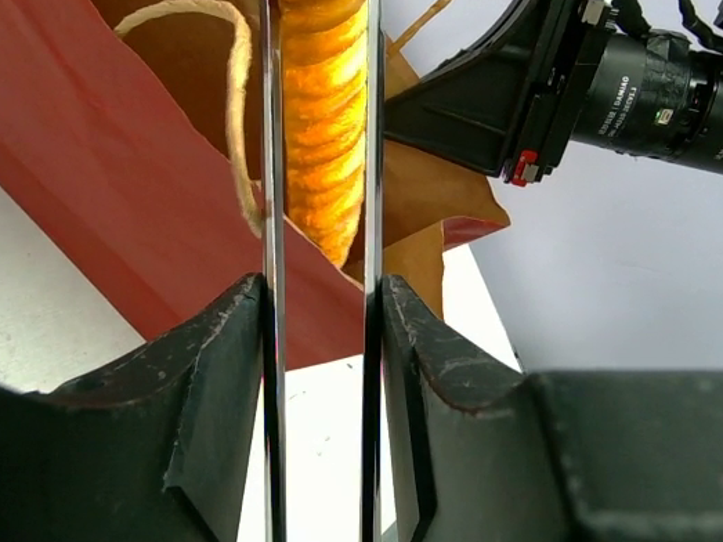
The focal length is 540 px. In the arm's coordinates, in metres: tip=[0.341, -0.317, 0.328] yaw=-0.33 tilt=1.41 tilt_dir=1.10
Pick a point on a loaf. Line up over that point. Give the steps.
Loaf: pixel (321, 69)
Spot straight below the gripper: (322, 286)
Offset right in the picture ≈ -0.011 m
Offset up in the picture ≈ 0.064 m
Picture right, in the arm's axes = (cos(yaw), sin(yaw)) = (cos(-0.33), sin(-0.33)) = (0.946, -0.324)
Picture up, in the arm's axes = (-sin(yaw), cos(yaw)) = (0.324, 0.946)
Move = offset right * picture right + offset up * picture up = -0.011 * (0.946, -0.324) + 0.064 * (0.324, 0.946) = (0.010, 0.064) m
New position = tip + move = (0.341, -0.317) + (0.010, 0.064) = (0.351, -0.253) m
Distance to move = sqrt(0.010^2 + 0.064^2) = 0.065 m
Lined up to begin with (within 0.02 m)? 0.065 >= 0.02, so no
